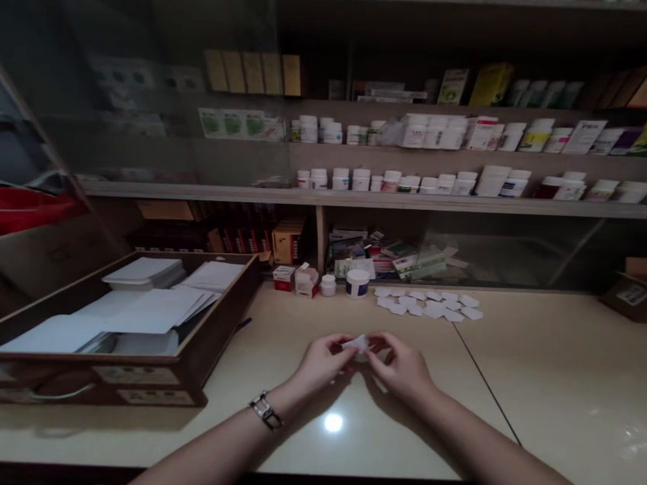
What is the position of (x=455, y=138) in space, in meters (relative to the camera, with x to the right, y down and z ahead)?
(0.256, -0.268, 0.447)

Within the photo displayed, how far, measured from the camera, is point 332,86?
0.57 meters

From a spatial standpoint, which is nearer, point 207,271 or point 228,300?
point 228,300

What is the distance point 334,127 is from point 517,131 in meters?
0.38

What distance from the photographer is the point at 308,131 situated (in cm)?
50.3

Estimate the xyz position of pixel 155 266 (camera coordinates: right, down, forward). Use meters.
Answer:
(-0.376, 0.071, 0.577)

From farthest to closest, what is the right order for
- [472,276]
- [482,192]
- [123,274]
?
1. [472,276]
2. [123,274]
3. [482,192]

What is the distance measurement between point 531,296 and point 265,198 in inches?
28.56

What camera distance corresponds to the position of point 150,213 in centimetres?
66.5

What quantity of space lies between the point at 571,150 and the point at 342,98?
1.770 feet

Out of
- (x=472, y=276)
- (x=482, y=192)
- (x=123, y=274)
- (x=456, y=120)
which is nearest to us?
(x=456, y=120)

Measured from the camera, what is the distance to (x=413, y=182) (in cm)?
48.6

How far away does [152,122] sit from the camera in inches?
21.87

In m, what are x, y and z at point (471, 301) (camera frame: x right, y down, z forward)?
(0.361, 0.192, 0.553)

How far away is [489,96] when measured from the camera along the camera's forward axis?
0.48 meters

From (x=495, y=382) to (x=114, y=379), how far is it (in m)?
0.54

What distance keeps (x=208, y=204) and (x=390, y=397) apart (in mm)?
715

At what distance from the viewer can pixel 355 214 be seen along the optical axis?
98.5 cm

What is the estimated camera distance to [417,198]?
1.549 feet

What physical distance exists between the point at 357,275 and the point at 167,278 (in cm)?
43.3

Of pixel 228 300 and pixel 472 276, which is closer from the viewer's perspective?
pixel 228 300

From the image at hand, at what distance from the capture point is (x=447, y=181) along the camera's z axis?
0.49 meters
